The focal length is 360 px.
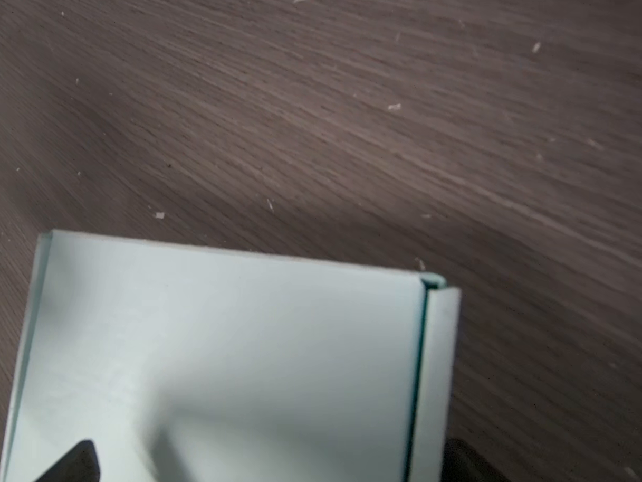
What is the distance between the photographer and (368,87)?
13.8cm

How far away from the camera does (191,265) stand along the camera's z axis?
0.103 m

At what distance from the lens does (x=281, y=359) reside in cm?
8.9

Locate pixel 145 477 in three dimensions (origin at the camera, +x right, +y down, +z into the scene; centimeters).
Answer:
(-5.2, 6.6, 9.6)

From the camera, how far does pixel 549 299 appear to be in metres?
0.110

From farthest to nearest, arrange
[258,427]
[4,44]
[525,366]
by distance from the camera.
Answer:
1. [4,44]
2. [525,366]
3. [258,427]

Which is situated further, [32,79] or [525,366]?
[32,79]

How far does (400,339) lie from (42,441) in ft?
0.428

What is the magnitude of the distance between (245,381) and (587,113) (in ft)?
0.391

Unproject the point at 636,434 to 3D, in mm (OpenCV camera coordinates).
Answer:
(78, 46, 99)

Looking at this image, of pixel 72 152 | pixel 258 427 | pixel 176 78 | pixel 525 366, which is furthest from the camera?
pixel 72 152

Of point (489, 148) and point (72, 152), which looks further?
point (72, 152)

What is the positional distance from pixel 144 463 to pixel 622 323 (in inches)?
5.38

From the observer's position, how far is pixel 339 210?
134 mm

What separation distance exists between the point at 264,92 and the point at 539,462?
153 millimetres

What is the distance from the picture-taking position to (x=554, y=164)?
11.5cm

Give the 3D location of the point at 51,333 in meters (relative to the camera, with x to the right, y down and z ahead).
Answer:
(-0.102, 0.033, 0.120)

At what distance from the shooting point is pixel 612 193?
0.109 metres

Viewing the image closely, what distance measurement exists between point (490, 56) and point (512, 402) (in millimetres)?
100

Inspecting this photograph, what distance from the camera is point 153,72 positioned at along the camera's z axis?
7.10 inches

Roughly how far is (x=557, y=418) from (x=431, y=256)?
5.2 cm

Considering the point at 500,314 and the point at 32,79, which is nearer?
the point at 500,314

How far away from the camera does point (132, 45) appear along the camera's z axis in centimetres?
18.9
